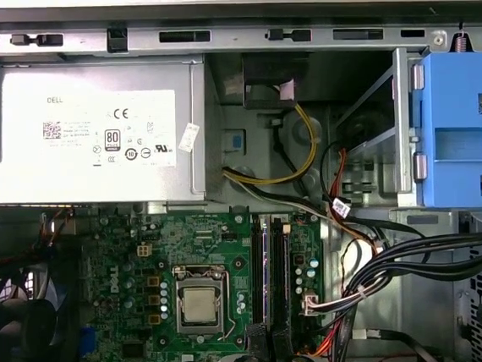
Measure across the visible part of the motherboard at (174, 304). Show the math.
Actual span ≈ 20.6 cm
Edges: (88, 304), (300, 304)
Span in pixels = 300 − 88 = 212 px
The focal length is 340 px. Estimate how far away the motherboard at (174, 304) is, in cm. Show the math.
Distance from the camera = focal length × actual span ÷ span in pixels = 340 × 20.6 ÷ 212 = 33.0 cm
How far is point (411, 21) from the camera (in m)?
0.175
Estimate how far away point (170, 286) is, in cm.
32.4
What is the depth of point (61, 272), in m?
0.258
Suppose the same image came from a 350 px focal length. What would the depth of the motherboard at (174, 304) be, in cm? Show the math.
Distance from the camera = focal length × actual span ÷ span in pixels = 350 × 20.6 ÷ 212 = 34.0 cm
